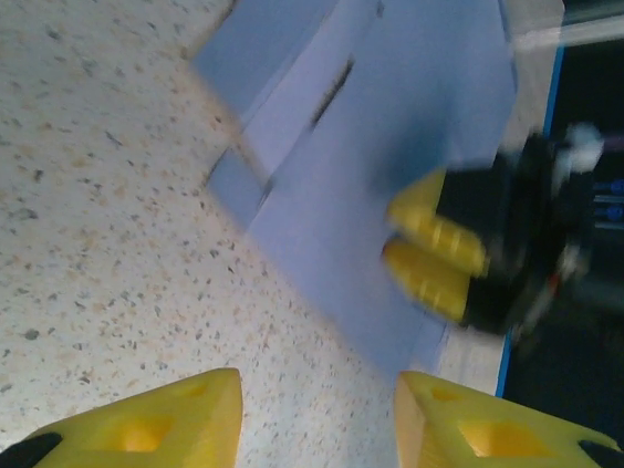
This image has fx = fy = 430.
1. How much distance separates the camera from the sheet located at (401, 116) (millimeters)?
287
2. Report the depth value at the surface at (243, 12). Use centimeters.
17.9
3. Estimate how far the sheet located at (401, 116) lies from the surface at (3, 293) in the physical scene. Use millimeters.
241
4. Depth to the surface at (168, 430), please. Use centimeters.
6.9
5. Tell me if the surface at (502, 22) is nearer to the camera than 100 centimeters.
Yes
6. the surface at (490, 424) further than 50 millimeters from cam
Yes
